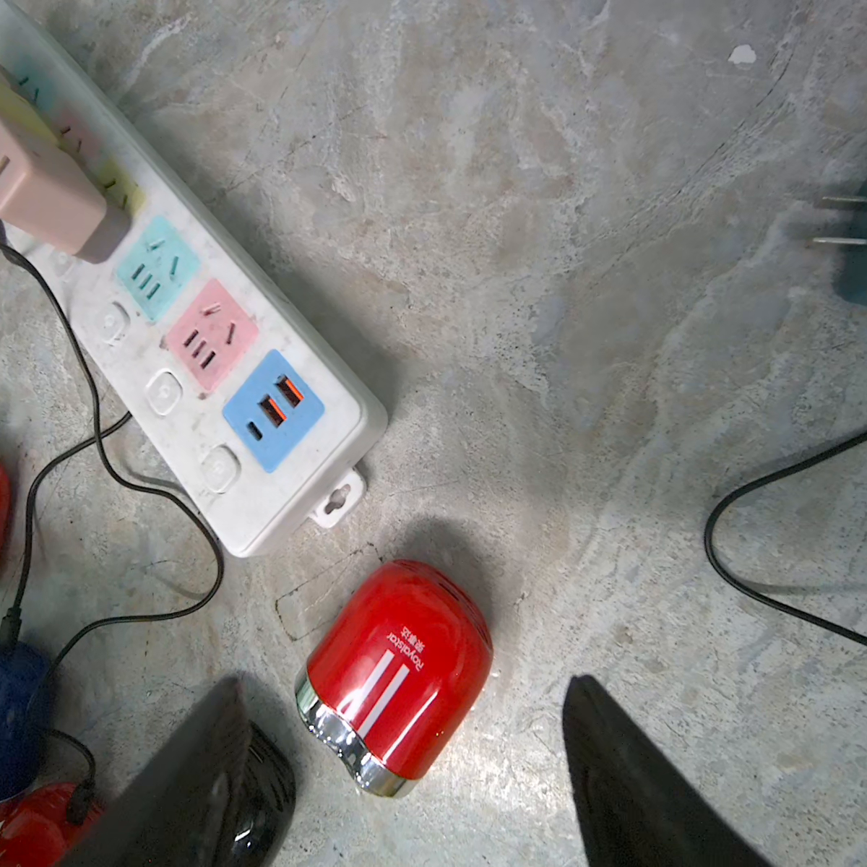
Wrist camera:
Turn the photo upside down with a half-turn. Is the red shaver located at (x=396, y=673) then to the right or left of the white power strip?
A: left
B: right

A

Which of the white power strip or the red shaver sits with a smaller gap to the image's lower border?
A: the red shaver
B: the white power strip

A

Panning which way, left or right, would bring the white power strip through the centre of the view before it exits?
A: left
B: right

A

